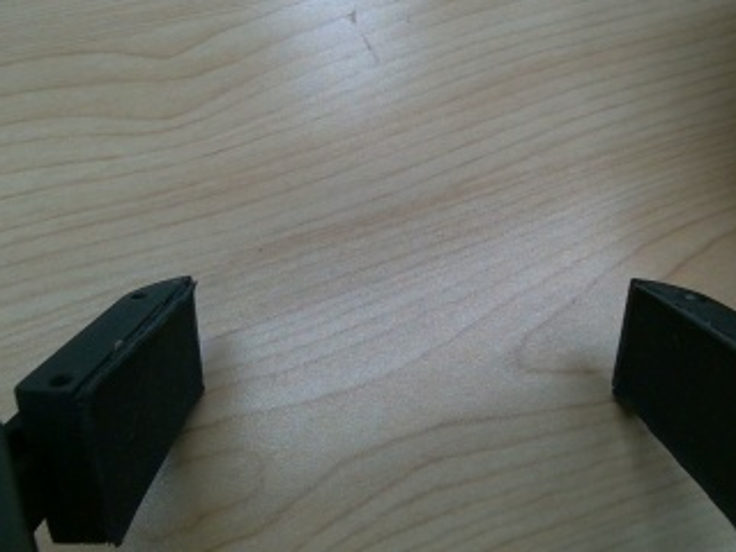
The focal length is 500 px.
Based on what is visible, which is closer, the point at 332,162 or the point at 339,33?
the point at 332,162

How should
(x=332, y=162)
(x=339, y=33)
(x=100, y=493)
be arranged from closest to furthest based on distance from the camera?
1. (x=100, y=493)
2. (x=332, y=162)
3. (x=339, y=33)

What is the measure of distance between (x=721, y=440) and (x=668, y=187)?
76 mm

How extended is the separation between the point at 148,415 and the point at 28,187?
3.38 inches

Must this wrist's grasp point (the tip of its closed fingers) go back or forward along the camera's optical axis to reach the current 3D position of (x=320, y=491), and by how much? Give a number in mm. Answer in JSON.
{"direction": "back", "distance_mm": 22}

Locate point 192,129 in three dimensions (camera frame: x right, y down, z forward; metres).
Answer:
(-0.047, -0.039, 0.133)

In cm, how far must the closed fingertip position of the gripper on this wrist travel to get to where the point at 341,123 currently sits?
5.5

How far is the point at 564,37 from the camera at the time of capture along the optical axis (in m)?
0.15

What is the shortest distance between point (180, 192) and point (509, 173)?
82 mm

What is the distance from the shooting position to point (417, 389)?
0.10m

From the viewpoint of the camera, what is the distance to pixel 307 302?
109 millimetres

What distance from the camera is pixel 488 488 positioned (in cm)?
9.2

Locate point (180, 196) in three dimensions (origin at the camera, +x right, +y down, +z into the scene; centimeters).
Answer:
(-4.6, -2.0, 12.2)

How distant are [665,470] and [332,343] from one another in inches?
2.69

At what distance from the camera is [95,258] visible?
114mm

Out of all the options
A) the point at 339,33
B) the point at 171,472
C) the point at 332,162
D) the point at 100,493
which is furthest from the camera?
the point at 339,33

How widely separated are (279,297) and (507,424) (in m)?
0.05

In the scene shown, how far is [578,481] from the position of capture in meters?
0.09

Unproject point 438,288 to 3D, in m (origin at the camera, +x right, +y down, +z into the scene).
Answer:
(0.015, 0.003, 0.111)

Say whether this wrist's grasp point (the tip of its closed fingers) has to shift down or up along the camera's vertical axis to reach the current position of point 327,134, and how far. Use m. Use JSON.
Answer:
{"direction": "up", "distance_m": 0.045}

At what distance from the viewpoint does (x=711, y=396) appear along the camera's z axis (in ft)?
0.23

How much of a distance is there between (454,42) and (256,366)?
0.11 meters

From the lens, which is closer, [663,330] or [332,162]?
[663,330]

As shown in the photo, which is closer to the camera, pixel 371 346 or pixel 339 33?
pixel 371 346

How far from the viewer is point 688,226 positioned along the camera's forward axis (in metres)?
0.12

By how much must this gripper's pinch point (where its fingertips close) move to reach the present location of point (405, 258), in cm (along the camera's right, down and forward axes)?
(0.0, -1.1, 0.1)

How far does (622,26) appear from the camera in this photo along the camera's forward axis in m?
0.15
